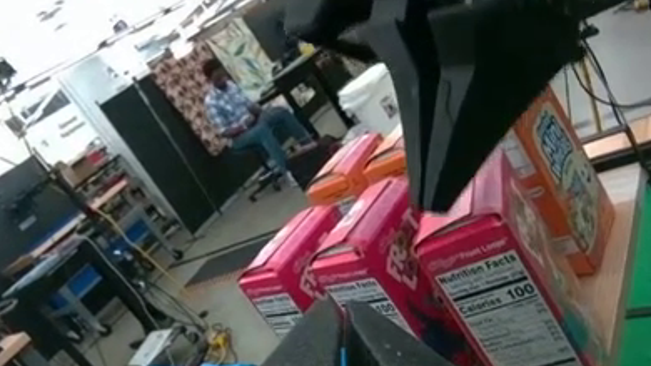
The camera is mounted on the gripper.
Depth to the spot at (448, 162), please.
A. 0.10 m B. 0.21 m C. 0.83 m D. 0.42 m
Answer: B
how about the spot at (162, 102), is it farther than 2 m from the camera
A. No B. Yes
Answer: B
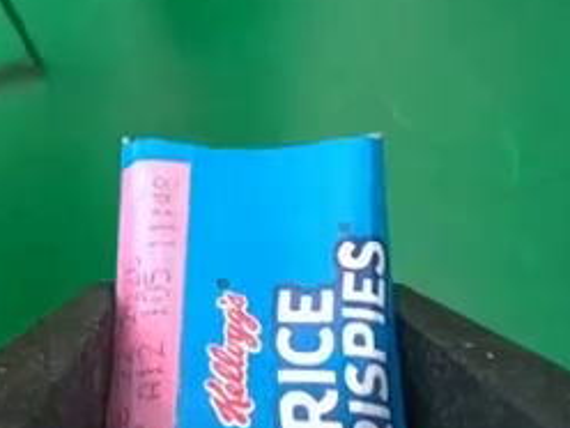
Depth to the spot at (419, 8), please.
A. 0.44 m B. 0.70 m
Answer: A
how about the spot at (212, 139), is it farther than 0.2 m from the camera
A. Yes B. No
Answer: A
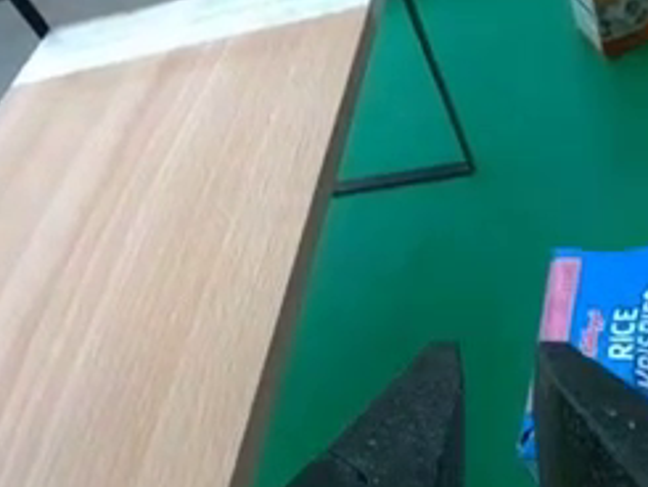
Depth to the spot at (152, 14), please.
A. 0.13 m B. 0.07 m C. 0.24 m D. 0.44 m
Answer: D
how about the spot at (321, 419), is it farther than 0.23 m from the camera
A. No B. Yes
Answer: B
